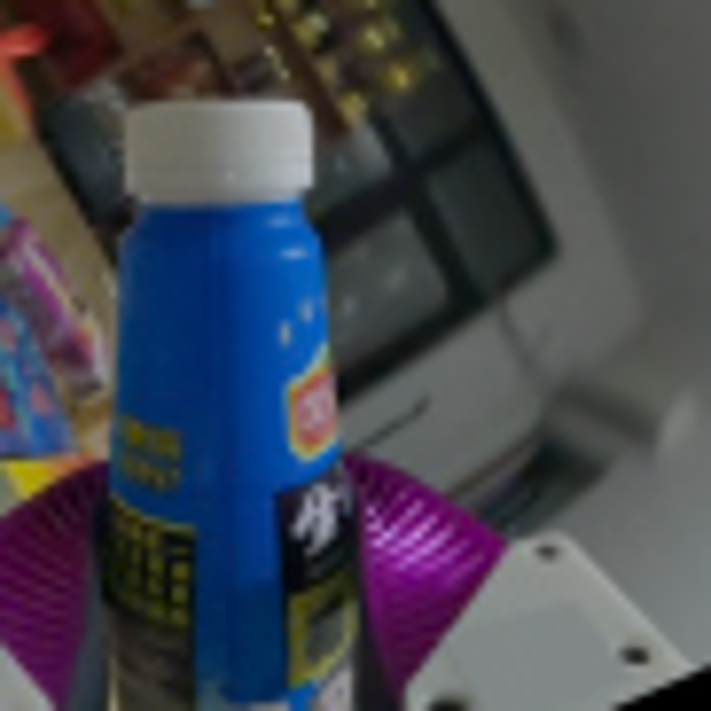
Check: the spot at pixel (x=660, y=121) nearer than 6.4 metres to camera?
yes
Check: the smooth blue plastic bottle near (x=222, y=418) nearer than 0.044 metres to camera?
no
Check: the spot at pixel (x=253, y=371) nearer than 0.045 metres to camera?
no
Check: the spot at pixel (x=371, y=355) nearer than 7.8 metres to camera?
yes
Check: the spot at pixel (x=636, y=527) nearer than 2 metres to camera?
no
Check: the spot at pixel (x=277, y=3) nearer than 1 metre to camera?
no
